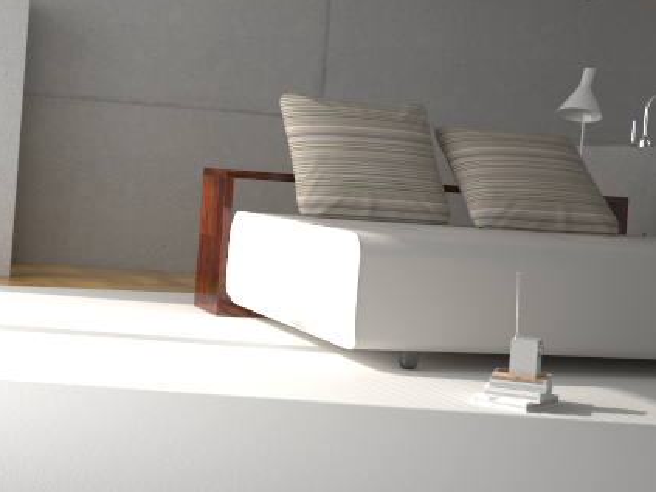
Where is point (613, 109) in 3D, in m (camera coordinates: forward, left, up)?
(10.20, -2.07, 1.00)

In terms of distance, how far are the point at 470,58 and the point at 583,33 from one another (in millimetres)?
923

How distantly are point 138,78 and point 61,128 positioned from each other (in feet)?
2.01

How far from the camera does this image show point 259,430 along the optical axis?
3959 mm

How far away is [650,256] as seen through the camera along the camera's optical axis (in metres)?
5.71

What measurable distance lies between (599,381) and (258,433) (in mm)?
2088

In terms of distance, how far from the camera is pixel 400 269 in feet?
17.3

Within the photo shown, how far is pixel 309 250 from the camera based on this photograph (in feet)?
18.5

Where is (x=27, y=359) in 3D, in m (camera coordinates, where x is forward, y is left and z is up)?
(4.87, 1.08, -0.41)

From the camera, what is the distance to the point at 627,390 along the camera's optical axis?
5.39 metres

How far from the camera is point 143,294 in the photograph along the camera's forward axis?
7451 mm

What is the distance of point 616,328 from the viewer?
5647 millimetres

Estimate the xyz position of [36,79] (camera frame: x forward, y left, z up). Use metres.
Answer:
(8.65, 1.87, 1.06)

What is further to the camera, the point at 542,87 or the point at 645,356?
the point at 542,87

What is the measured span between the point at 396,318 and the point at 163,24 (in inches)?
167

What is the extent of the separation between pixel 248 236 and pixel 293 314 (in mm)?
709

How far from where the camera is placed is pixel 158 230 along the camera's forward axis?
9032 millimetres

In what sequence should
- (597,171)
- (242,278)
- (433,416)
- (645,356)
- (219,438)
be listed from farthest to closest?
(597,171) → (242,278) → (645,356) → (433,416) → (219,438)

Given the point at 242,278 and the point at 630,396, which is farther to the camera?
the point at 242,278

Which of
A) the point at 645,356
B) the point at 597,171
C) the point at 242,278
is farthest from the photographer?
the point at 597,171

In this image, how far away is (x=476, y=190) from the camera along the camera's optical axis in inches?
268

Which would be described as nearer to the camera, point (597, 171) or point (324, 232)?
point (324, 232)

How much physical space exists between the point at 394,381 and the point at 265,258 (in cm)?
123
